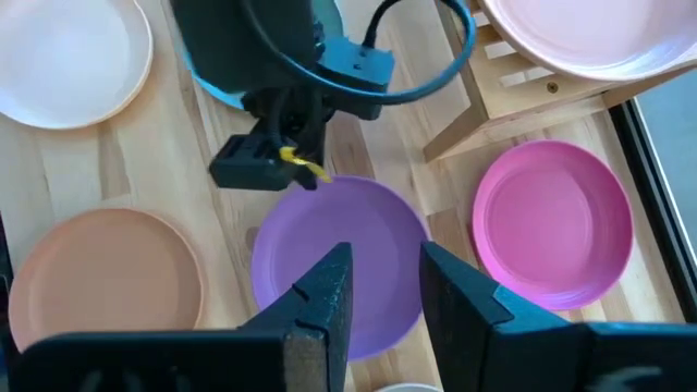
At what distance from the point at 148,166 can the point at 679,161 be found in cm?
64.8

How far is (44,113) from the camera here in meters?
0.39

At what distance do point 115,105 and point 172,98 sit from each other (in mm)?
59

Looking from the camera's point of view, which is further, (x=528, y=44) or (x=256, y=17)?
(x=528, y=44)

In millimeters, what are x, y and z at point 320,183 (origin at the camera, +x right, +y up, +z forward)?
(-38, 15, 397)

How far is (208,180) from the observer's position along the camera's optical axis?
0.40 meters

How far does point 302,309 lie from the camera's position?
0.06 meters

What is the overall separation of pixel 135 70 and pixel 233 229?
21.5cm

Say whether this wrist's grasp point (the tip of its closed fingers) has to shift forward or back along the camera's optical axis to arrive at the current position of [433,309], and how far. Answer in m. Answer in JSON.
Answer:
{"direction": "back", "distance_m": 0.020}

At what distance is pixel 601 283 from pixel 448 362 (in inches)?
16.51

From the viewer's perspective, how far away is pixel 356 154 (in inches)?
16.56

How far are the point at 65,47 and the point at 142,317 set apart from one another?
322mm

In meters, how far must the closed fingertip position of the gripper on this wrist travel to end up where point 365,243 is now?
0.30

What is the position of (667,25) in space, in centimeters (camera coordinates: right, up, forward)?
(24.1, 13.2, 27.0)

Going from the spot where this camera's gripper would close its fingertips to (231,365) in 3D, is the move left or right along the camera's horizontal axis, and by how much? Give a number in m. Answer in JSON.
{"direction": "left", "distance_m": 0.023}

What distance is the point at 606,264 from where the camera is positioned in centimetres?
41.4

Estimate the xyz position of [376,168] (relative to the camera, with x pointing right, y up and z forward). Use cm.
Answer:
(2.6, 3.4, 42.1)

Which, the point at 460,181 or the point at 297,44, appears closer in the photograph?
the point at 297,44

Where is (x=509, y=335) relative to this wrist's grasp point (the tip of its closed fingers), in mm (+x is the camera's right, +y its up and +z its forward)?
(14, -4, -53)

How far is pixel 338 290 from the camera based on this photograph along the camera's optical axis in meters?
0.07

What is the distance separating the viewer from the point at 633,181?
449mm

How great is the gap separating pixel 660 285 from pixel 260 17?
542 millimetres

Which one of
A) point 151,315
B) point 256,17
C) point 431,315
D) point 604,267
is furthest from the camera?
point 604,267

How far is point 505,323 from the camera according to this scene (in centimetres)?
6.0

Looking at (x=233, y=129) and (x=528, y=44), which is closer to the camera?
(x=528, y=44)

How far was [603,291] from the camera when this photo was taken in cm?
39.7

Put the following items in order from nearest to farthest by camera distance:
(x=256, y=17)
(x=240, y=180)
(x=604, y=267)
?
(x=256, y=17) < (x=240, y=180) < (x=604, y=267)
